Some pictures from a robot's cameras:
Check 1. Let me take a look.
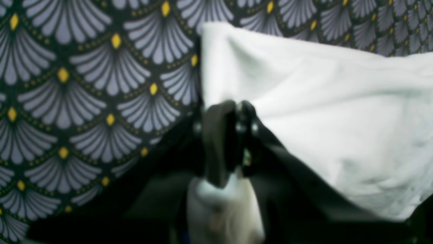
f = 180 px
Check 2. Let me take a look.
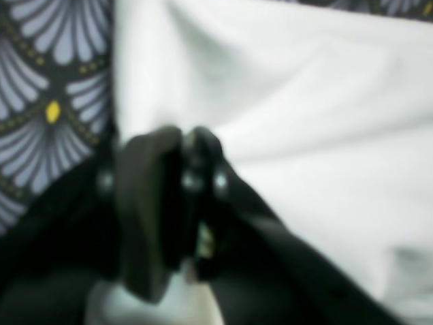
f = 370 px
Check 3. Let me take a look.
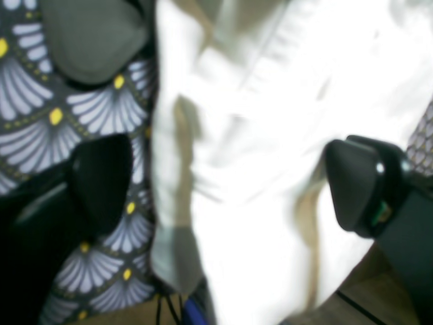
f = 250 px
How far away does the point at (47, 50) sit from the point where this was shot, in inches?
Maybe 3.6 inches.
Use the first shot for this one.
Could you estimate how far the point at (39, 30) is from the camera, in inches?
Depth: 3.3 inches.
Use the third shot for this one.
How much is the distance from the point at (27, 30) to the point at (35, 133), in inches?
About 1.4 inches, straight-line.
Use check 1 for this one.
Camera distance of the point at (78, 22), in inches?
About 3.5 inches from the camera.
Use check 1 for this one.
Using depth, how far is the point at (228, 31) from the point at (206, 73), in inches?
Just about 1.1 inches.
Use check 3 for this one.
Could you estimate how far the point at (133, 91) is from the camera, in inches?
Roughly 4.3 inches from the viewpoint.
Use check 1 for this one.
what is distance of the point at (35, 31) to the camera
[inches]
Approximately 3.3 inches.
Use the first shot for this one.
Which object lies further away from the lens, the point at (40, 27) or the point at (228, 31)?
The point at (228, 31) lies farther out.
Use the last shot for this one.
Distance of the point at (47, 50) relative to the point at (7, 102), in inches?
~0.9 inches
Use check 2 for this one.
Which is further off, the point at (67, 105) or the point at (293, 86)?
It would be the point at (293, 86).
